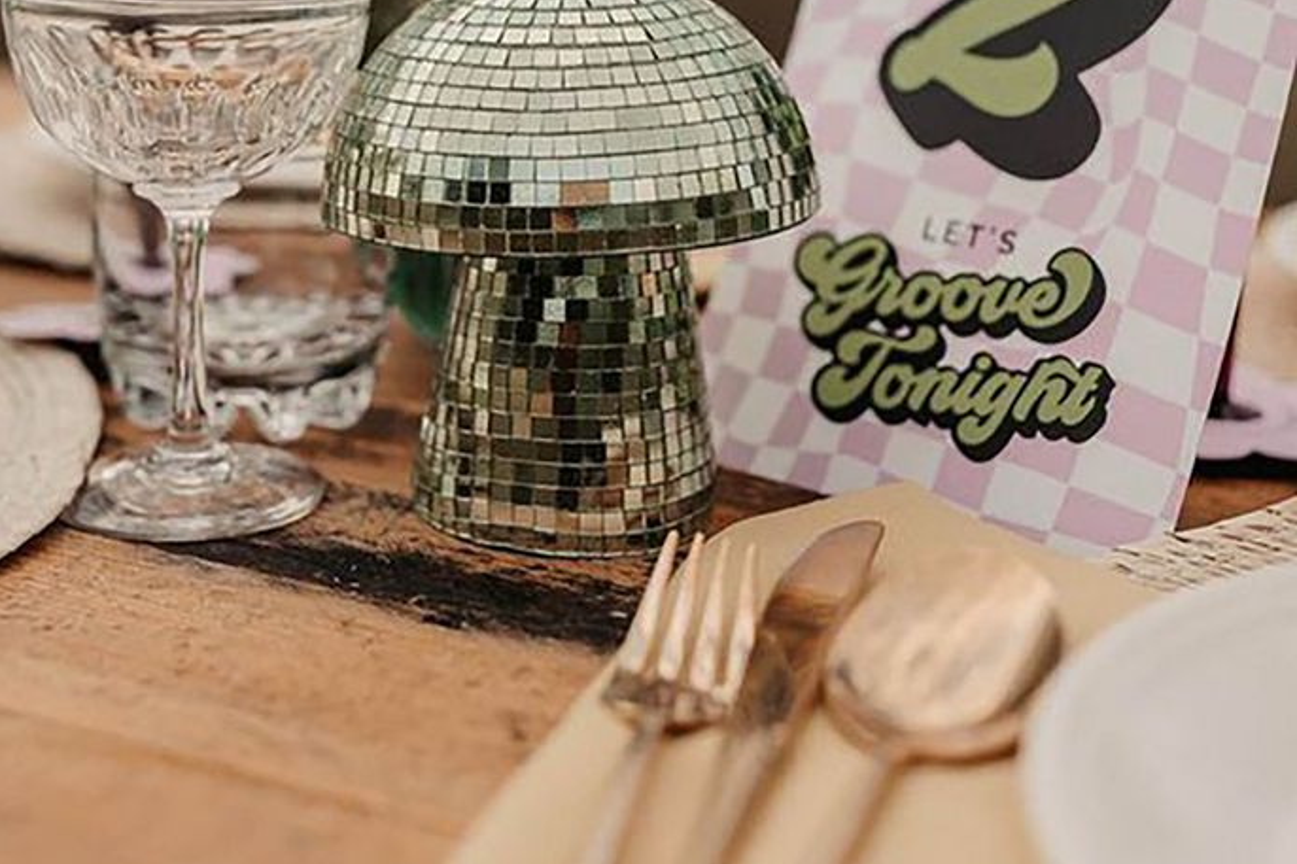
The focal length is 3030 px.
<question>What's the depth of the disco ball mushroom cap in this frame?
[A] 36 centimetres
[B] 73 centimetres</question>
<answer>B</answer>
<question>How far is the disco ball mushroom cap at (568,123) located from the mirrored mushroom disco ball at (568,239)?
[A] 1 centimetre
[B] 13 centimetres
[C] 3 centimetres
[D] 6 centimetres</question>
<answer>C</answer>
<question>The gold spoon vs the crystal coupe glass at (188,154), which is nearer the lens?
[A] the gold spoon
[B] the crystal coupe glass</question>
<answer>A</answer>
